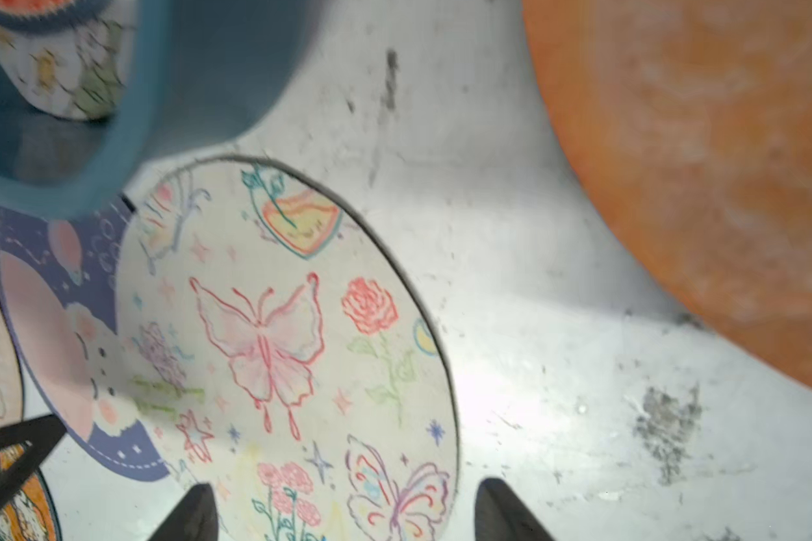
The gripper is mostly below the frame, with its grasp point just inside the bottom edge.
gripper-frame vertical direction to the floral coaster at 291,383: down
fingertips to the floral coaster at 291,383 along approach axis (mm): 78
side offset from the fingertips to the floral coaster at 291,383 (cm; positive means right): -2.2
